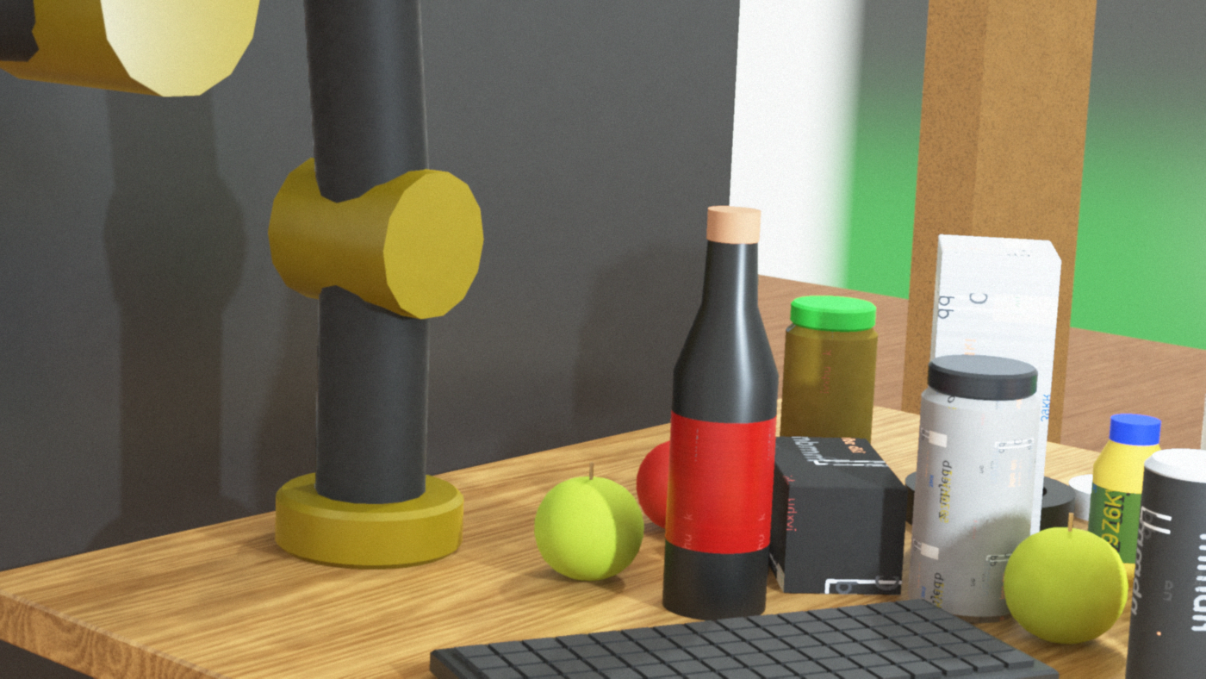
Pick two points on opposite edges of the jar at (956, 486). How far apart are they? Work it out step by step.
Real size ~ 6.7 cm
Opposite edges: (915, 484), (1032, 492)
Apparent size = sqrt((1032 - 915)**2 + (492 - 484)**2) = 117 px
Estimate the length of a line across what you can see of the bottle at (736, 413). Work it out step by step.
Real size ~ 5.9 cm
Opposite edges: (671, 410), (776, 416)
Apparent size = sqrt((776 - 671)**2 + (416 - 410)**2) = 105 px
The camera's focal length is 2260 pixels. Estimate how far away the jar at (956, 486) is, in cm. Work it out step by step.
Depth = focal length * real size / apparent size = 2260 * 6.7 / 117 = 129.4 cm
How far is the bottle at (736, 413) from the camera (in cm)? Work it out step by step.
Depth = focal length * real size / apparent size = 2260 * 5.9 / 105 = 127.0 cm
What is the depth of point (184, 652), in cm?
119.1
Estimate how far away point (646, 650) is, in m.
1.177
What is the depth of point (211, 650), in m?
1.196
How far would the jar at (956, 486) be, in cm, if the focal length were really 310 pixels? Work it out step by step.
Depth = focal length * real size / apparent size = 310 * 6.7 / 117 = 17.8 cm
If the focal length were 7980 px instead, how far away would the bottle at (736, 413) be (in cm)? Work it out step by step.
Depth = focal length * real size / apparent size = 7980 * 5.9 / 105 = 448.4 cm
